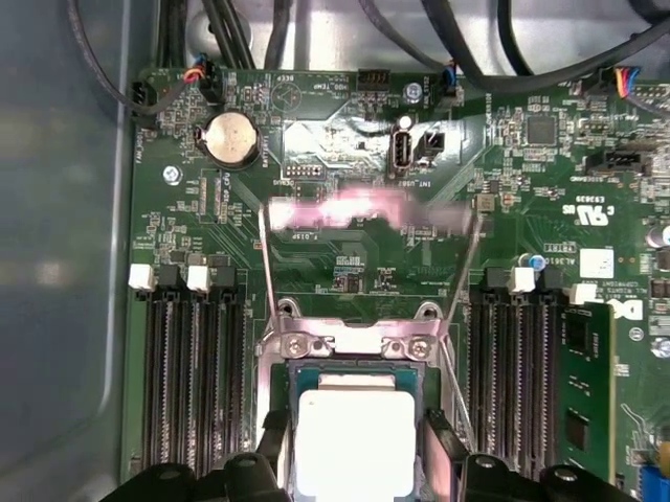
<question>which one closer to camera, the spot at column 170, row 406 or the spot at column 604, row 447?</question>
<answer>The spot at column 604, row 447 sits closer.</answer>
<question>Estimate the distance that separates the spot at column 595, row 470 and the spot at column 305, row 273.</question>
<answer>Estimated: 4.7 inches.</answer>
<question>What distance is the spot at column 599, row 452 from the camera at?</question>
<answer>5.2 inches.</answer>
<question>How far is the spot at column 305, row 273 from me, looking through this camera?</question>
<answer>Roughly 6.4 inches from the viewpoint.</answer>
<question>what's the real distance the spot at column 170, row 406 to the spot at column 604, row 447</question>
<answer>Around 6.0 inches, point to point.</answer>
<question>From where this photo was taken, how far away is the spot at column 629, row 402?</question>
<answer>Roughly 6.3 inches from the viewpoint.</answer>
